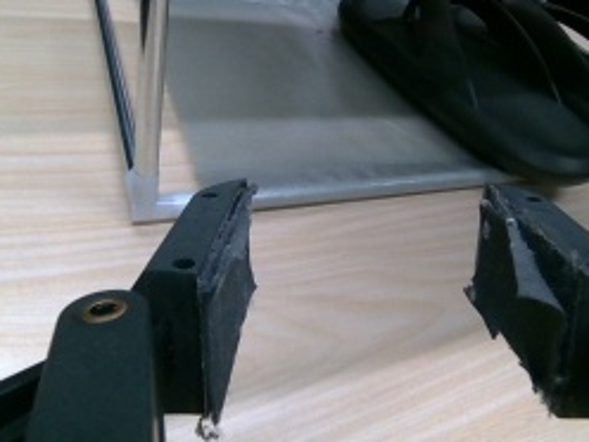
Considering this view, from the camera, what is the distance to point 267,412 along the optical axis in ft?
0.623

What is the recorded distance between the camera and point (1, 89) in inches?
11.33

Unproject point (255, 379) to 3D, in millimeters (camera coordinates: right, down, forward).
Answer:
(-14, 59, 198)

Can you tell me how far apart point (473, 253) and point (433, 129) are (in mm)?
106

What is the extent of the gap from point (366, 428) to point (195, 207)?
134 mm

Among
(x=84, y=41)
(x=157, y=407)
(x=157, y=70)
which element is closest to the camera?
(x=157, y=407)

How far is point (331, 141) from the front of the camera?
309 mm

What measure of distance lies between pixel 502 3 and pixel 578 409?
414 millimetres

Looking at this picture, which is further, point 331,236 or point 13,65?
point 13,65

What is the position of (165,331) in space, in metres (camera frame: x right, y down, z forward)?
(-0.018, 0.016, 0.075)

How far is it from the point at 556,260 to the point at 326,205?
0.201 metres

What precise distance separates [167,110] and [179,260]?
0.239 m

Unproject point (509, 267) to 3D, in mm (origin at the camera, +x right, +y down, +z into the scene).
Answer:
(36, 8, 86)

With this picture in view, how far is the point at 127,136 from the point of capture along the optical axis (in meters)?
0.266

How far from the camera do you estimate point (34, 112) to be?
0.279 m

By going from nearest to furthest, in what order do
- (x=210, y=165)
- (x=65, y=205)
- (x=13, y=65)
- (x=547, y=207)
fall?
(x=547, y=207)
(x=65, y=205)
(x=210, y=165)
(x=13, y=65)

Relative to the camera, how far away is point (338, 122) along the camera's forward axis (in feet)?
1.066

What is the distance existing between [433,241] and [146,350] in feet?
0.754

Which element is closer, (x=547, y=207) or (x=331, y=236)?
(x=547, y=207)

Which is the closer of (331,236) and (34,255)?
(34,255)

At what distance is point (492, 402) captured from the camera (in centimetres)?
21.1

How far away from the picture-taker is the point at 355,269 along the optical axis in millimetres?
247

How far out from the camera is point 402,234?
0.272 m
